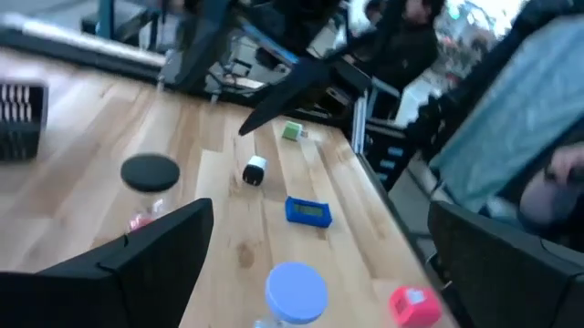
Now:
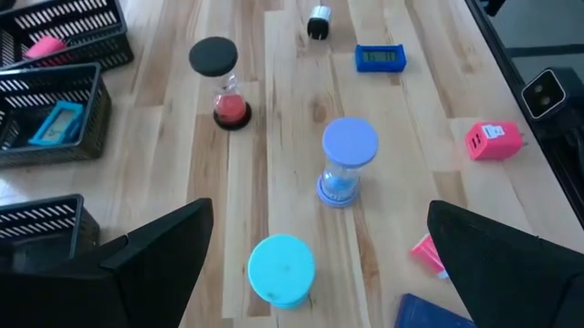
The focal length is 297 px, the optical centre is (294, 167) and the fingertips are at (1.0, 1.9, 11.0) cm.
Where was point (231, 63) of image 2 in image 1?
[169, 182]
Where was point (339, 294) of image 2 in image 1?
out of view
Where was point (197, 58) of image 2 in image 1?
[131, 170]
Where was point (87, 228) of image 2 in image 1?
out of view
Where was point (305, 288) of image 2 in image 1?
out of view
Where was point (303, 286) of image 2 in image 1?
out of view
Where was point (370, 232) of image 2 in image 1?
out of view
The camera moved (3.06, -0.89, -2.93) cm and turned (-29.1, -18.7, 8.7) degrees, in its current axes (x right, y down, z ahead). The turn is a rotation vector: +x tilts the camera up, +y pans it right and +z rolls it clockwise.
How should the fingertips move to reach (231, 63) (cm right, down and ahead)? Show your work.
Same point in image 1: (169, 182)
Lens distortion: small
Without the rotation = (169, 182) rotated by (29.1, 18.7, -8.7) degrees = (260, 38)
Parallax in x = 260 - 231 = 29 px
Pixels from centre = 260 - 294 = -34 px
Depth = (focal length * move right - pixels from centre * move ahead) / parallax = (297 * 3.06 - (-34) * (-2.93)) / 29 = (908.82 - 99.62) / 29 = 809.2 / 29 = 27.9 cm
Right of the camera = (x - centre x) * depth / focal length = (231 - 294) * 27.9 / 297 = -5.9 cm
Down from the camera = (y - centre y) * depth / focal length = (63 - 167) * 27.9 / 297 = -9.8 cm
Offset = (right, down, depth) - fingertips = (-5.9, -9.8, 27.9) - (1.0, 1.9, 11.0) = (-6.9, -11.7, 16.9) cm
Is that point where the fingertips would close? no
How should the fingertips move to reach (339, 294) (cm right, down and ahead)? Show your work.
Same point in image 1: out of view, so can't triangulate
Depth by eye: about 27.5 cm
Right of the camera: about 4.3 cm
Down from the camera: about 11.9 cm
Offset = (right, down, depth) - fingertips = (4.3, 11.9, 27.5) - (1.0, 1.9, 11.0) = (3.3, 10.0, 16.5) cm
Is that point where the fingertips would close? no
